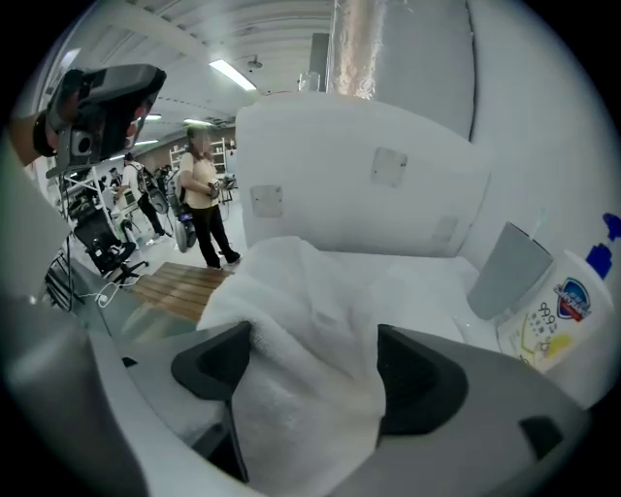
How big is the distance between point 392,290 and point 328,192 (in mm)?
175

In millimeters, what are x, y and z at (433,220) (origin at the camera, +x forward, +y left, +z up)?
(241, -246, 63)

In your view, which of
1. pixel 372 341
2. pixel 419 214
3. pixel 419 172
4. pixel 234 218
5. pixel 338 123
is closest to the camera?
pixel 372 341

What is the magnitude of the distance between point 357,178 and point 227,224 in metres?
2.62

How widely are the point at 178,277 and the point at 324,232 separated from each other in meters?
1.73

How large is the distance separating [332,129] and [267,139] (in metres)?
0.10

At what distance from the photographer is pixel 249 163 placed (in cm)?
20.9

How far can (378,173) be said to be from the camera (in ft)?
0.68

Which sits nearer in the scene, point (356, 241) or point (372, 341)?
point (372, 341)

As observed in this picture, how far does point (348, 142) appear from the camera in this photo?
187 millimetres

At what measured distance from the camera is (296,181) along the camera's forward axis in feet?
0.73

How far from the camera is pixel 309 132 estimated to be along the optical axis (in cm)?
18.3

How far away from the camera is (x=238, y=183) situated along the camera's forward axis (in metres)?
0.23

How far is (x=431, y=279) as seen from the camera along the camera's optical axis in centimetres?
18.8

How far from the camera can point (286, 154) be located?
0.20 m

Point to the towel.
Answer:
(297, 312)

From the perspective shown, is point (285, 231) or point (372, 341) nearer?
point (372, 341)

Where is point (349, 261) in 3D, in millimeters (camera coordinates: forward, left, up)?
(202, -55, -14)
